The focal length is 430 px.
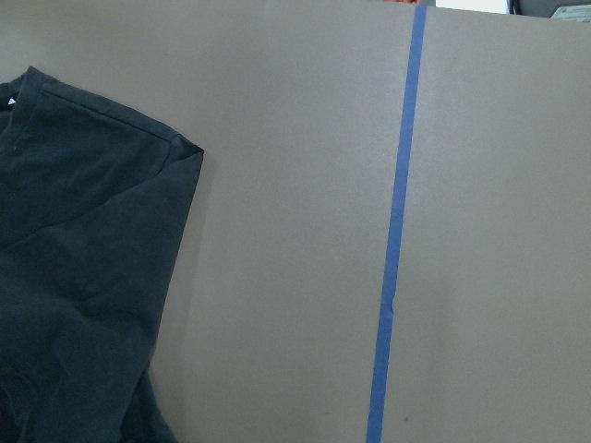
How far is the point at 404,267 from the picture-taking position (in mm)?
322

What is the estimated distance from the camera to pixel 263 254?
32.9cm

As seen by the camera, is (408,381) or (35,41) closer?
(408,381)

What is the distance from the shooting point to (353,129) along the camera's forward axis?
0.355 metres

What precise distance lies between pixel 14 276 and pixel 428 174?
1.085 ft

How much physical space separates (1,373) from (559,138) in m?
0.462

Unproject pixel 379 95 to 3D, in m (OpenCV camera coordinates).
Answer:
(0.071, -0.106, 0.362)

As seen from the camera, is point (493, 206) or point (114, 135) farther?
point (114, 135)

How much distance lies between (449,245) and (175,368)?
8.75 inches

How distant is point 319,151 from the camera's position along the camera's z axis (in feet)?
1.150

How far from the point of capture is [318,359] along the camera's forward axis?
1.005ft

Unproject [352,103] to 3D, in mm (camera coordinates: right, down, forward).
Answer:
(47, -98, 361)

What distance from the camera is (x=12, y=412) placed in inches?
11.70

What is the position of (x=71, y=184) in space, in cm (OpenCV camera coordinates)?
(-18.3, -2.9, 34.7)

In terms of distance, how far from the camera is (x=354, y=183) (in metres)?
0.342

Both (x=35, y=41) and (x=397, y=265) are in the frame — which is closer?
(x=397, y=265)

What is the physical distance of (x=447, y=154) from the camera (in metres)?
0.345

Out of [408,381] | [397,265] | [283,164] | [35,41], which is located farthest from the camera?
[35,41]

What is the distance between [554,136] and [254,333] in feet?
0.940

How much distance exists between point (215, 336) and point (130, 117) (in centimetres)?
19.5

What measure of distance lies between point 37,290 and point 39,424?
9.4cm

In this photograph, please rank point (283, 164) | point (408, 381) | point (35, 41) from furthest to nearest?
1. point (35, 41)
2. point (283, 164)
3. point (408, 381)

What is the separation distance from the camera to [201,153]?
348mm
